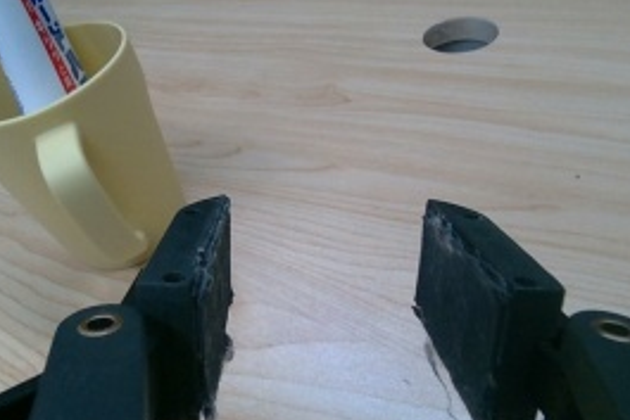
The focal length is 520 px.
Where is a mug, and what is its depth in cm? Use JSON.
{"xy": [77, 157], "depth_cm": 19.3}
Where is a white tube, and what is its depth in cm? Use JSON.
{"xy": [46, 74], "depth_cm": 21.8}
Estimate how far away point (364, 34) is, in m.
0.39
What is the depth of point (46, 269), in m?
0.29
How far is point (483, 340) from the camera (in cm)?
7.9
